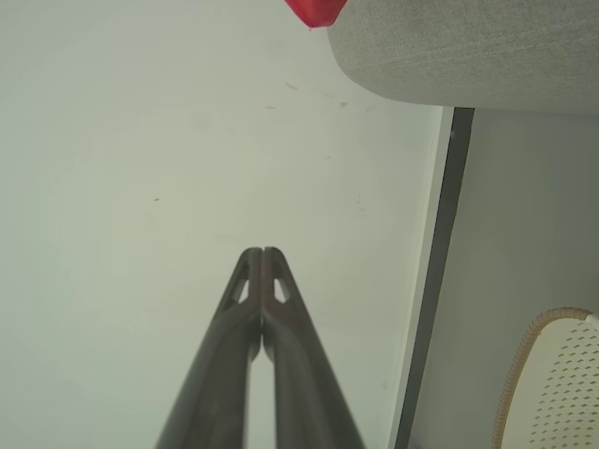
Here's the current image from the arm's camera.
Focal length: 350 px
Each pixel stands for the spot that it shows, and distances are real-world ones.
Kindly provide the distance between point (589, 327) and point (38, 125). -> approximately 80.7 cm
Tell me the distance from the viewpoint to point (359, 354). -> approximately 84.1 cm
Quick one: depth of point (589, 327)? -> approximately 38.3 cm
